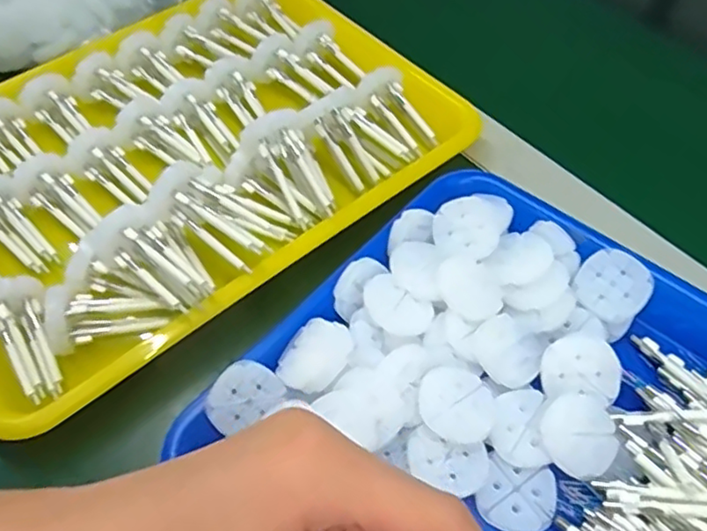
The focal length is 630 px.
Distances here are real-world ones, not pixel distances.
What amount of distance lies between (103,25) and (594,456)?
18.34 inches

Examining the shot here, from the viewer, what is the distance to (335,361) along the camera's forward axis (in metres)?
0.29

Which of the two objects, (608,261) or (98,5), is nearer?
(608,261)

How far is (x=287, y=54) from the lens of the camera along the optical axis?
0.44m

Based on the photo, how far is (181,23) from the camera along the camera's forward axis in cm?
46.6

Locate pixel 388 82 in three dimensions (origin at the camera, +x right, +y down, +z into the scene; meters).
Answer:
(0.023, -0.121, 0.416)

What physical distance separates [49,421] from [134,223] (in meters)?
0.11

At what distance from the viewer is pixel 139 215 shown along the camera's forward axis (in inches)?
13.02

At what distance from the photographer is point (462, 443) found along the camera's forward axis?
0.937ft

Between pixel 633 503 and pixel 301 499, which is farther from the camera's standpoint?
pixel 633 503

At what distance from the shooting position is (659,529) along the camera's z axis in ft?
0.87

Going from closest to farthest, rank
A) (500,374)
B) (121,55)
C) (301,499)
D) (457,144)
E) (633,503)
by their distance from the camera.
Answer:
(301,499) → (633,503) → (500,374) → (457,144) → (121,55)

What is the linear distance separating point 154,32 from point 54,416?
29.2 cm

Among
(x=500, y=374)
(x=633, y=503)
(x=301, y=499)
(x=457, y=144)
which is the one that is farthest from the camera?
(x=457, y=144)

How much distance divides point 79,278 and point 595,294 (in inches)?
10.84

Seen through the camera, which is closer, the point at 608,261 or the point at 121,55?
the point at 608,261

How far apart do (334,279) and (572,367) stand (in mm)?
124

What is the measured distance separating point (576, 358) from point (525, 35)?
0.48 metres

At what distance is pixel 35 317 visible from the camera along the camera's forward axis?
0.33 m

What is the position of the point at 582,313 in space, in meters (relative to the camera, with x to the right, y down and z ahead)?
(0.118, 0.025, 0.323)

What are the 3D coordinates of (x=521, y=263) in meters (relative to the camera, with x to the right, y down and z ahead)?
(0.088, -0.001, 0.331)

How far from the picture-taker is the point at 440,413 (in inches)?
11.37

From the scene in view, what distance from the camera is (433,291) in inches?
12.56
